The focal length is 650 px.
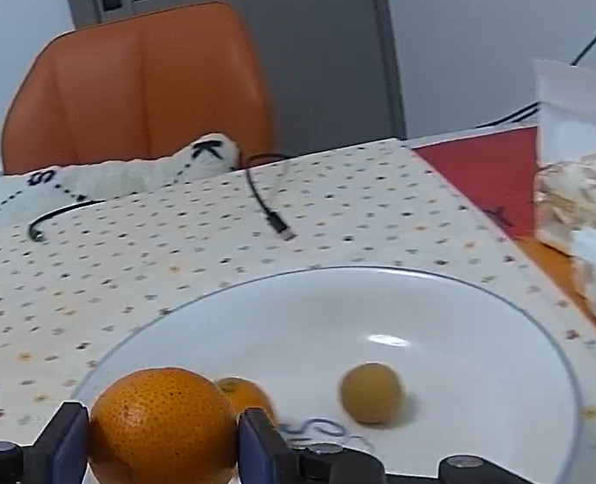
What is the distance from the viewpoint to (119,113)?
3.385 ft

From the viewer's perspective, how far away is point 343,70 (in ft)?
6.172

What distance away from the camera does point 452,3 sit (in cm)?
143.3

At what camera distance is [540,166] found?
40.4 centimetres

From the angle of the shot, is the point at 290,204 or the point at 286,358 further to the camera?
the point at 290,204

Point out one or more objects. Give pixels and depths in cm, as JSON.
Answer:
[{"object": "plate", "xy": [453, 308], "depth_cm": 30.3}]

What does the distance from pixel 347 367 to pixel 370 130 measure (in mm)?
1719

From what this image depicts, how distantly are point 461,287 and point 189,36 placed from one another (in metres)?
0.794

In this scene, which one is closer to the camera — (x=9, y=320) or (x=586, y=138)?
(x=586, y=138)

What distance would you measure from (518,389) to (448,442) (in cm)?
3.6

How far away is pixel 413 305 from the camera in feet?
1.034

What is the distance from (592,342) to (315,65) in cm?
165.2

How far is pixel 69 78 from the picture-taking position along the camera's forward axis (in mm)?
1023

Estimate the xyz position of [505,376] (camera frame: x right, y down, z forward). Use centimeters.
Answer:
(9.1, 5.6, 26.5)

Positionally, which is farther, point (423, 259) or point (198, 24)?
point (198, 24)

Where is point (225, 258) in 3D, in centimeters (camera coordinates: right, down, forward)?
(-5.2, 1.2, 46.5)

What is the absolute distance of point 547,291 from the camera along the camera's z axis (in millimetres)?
352

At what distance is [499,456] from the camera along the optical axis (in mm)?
236
